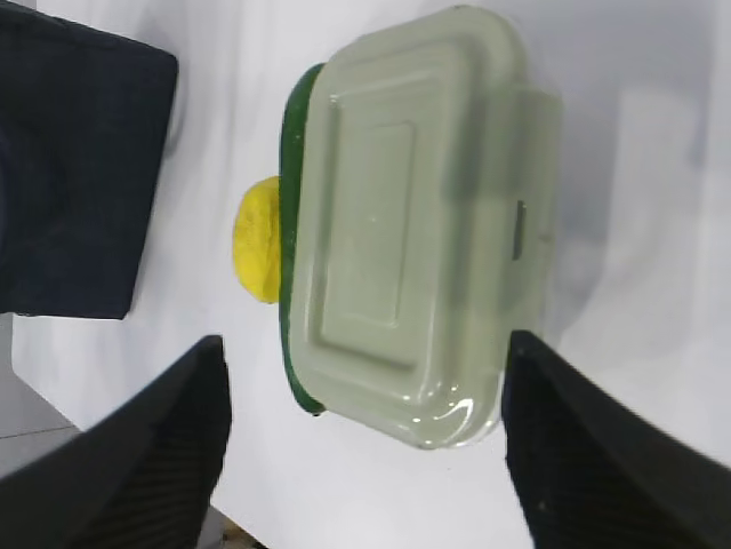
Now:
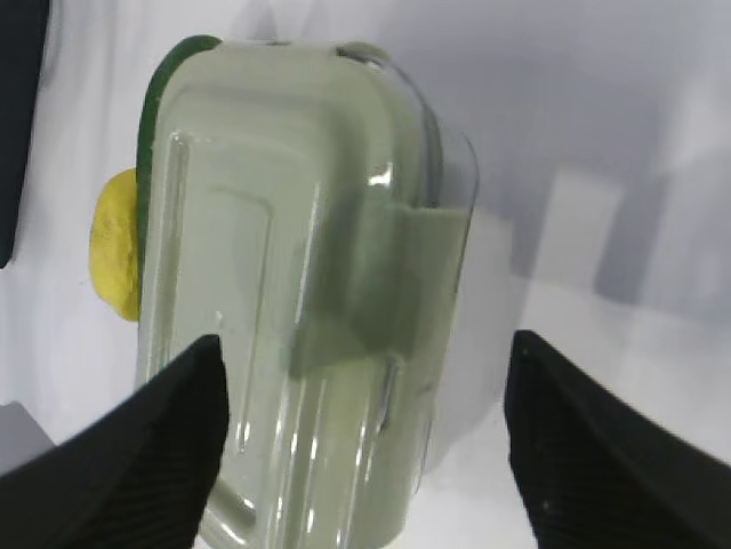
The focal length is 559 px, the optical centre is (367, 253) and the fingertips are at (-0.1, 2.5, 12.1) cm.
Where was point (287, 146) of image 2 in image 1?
[428, 72]
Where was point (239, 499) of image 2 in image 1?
[398, 362]
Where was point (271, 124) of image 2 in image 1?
[414, 61]
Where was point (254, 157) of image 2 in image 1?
[401, 90]
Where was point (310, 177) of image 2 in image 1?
[446, 87]
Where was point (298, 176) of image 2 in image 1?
[437, 91]
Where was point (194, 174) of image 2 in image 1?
[349, 123]
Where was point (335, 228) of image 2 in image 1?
[470, 118]
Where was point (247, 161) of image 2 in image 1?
[395, 95]
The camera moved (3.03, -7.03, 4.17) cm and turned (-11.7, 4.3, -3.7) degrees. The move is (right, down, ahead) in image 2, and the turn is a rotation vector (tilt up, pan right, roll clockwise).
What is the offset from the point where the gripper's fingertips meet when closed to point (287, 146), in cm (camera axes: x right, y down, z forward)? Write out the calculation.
In image 1: (428, 72)
Lens distortion: small
With the camera's turn undone = (428, 72) rotated by (11.7, -4.3, 3.7) degrees = (406, -60)
Parallax in y = -60 - 146 = -206 px
Pixels from centre = -60 - 253 = -313 px
Depth = (focal length * move down - pixels from centre * move ahead) / parallax = (559 * (-7.03) - (-313) * 4.17) / (-206) = (-3929.77 - (-1305.21)) / (-206) = -2624.56 / (-206) = 12.7 cm
Right of the camera = (x - centre x) * depth / focal length = (287 - 367) * 12.7 / 559 = -1.8 cm
Down from the camera = (y - centre y) * depth / focal length = (146 - 253) * 12.7 / 559 = -2.4 cm
From the fingertips = (right, down, depth) - fingertips = (-1.8, -2.4, 12.7) - (-0.1, 2.5, 12.1) = (-1.7, -4.9, 0.6) cm
Is that point where the fingertips would close? no
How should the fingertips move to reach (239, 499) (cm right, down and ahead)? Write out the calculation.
In image 1: (398, 362)
Lens distortion: small
With the camera's turn undone = (398, 362) rotated by (11.7, -4.3, 3.7) degrees = (352, 247)
Parallax in y = 247 - 499 = -252 px
Pixels from centre = 247 - 253 = -6 px
Depth = (focal length * move down - pixels from centre * move ahead) / parallax = (559 * (-7.03) - (-6) * 4.17) / (-252) = (-3929.77 - (-25.02)) / (-252) = -3904.75 / (-252) = 15.5 cm
Right of the camera = (x - centre x) * depth / focal length = (239 - 367) * 15.5 / 559 = -3.5 cm
Down from the camera = (y - centre y) * depth / focal length = (499 - 253) * 15.5 / 559 = 6.8 cm
From the fingertips = (right, down, depth) - fingertips = (-3.5, 6.8, 15.5) - (-0.1, 2.5, 12.1) = (-3.4, 4.3, 3.4) cm
Is that point where the fingertips would close? no
